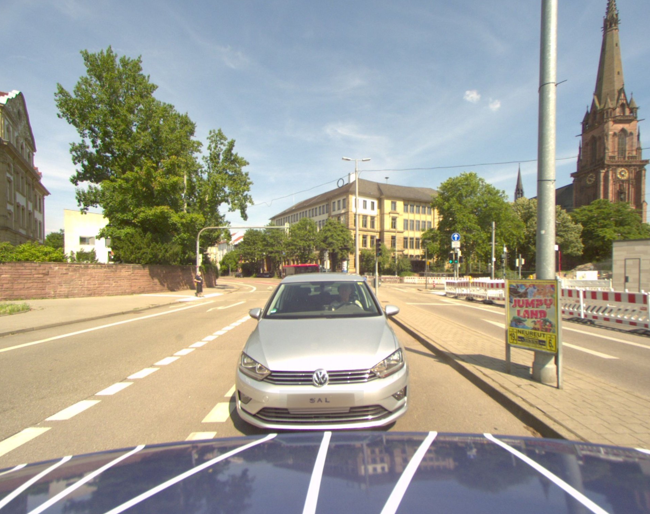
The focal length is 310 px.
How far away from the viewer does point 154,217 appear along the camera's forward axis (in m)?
23.4

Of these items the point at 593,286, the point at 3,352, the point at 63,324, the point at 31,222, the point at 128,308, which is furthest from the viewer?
the point at 31,222

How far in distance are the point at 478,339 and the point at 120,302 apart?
1951cm

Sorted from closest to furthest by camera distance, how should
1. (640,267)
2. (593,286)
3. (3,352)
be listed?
(3,352) → (640,267) → (593,286)

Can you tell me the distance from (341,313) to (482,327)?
635 centimetres

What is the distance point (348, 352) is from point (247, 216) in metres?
28.4

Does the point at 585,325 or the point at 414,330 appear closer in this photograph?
the point at 414,330

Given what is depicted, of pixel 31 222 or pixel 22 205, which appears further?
pixel 31 222

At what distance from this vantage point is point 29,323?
420 inches

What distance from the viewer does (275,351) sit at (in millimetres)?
3081

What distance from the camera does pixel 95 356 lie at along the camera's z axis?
6719 millimetres

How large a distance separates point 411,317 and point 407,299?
9340 mm

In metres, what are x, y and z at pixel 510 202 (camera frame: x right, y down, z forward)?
(36.68, -10.56, 61.72)

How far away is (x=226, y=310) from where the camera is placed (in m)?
14.9

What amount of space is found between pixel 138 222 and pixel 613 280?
30597 mm

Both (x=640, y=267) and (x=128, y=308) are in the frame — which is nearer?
(x=640, y=267)

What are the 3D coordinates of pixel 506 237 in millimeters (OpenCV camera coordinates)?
(32844, -3399, 56177)

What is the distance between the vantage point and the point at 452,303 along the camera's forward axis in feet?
55.7

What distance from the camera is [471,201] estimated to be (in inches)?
2202

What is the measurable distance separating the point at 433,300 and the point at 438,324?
10.6 metres

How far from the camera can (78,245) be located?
2718 inches

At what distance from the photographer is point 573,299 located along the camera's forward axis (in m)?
10.3

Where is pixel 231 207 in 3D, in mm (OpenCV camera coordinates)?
(-8256, -4363, 28106)
